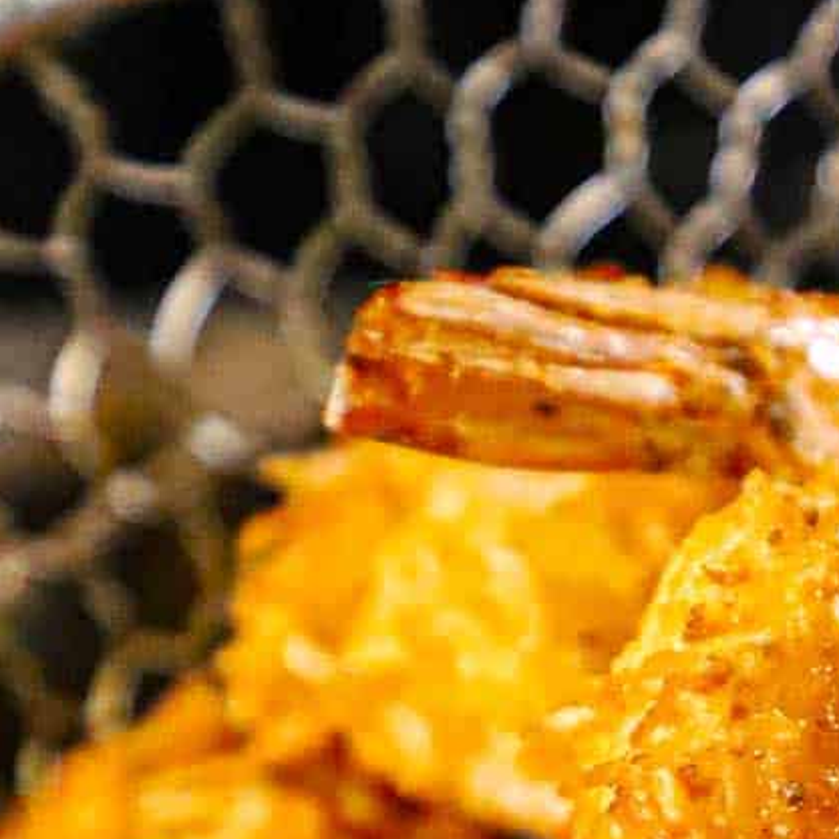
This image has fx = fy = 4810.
Query: how far away is pixel (188, 827) from the camera in this shot
Use cm.
Result: ~28.1 centimetres.
Query: the depth at the shrimp tail at (550, 375)? Use cm.
Result: ~25.9 centimetres.
Query: Could you estimate how far pixel (337, 833) is from the camera? Use cm.
Result: ~28.3 centimetres.
Query: What depth would a depth sensor at the camera report for pixel (831, 365)? Use cm.
Result: ~26.5 centimetres.
Query: Depth to pixel (675, 334), please. Use cm.
Result: ~26.5 centimetres.
